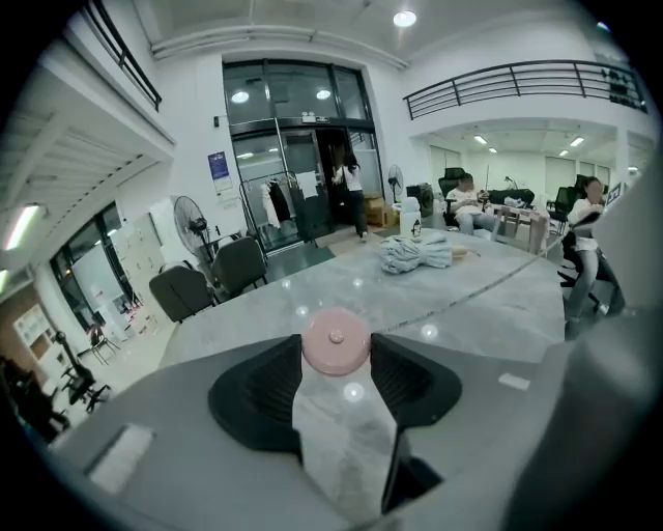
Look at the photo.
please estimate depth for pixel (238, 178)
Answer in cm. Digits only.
225
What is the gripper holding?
A round pink object.
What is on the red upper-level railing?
The railing is black, not red.
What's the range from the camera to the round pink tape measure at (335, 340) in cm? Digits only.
9
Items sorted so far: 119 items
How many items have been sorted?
119 items.
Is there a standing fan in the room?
Yes, there is a standing fan near the chairs.
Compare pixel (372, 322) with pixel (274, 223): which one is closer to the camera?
pixel (372, 322)
